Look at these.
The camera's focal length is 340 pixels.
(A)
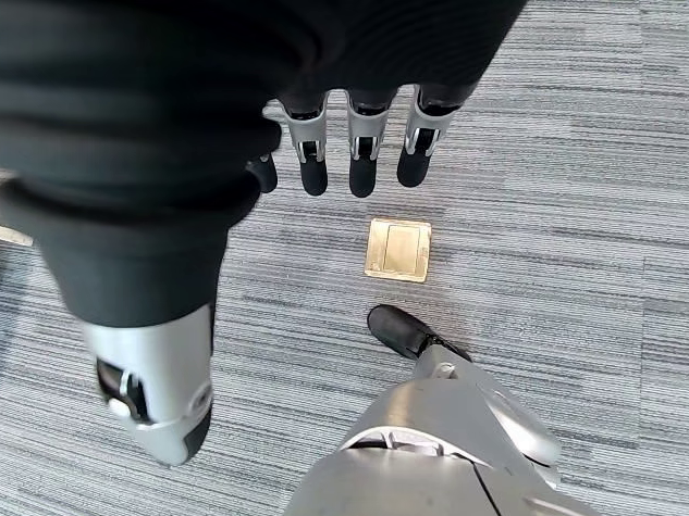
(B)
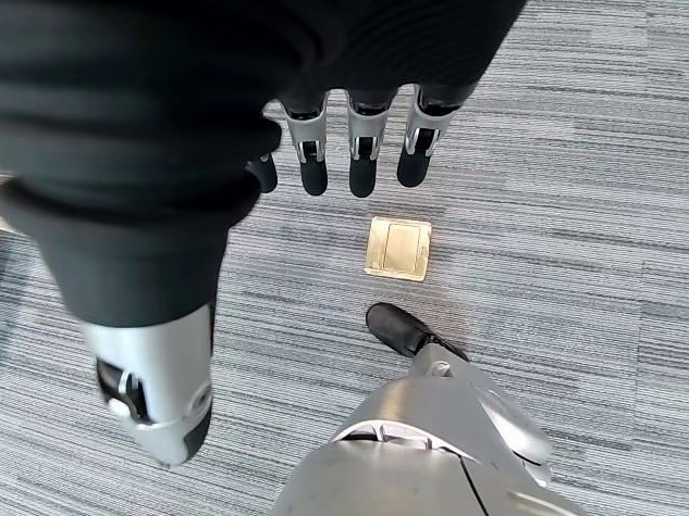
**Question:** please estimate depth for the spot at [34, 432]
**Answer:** 63.0 centimetres

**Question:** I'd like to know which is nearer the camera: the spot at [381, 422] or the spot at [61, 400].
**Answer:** the spot at [381, 422]

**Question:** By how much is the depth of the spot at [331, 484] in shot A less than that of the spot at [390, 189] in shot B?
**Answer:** 47.9 centimetres

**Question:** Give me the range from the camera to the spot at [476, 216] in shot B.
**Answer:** 58.9 centimetres

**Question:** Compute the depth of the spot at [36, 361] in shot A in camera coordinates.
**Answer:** 64.2 centimetres

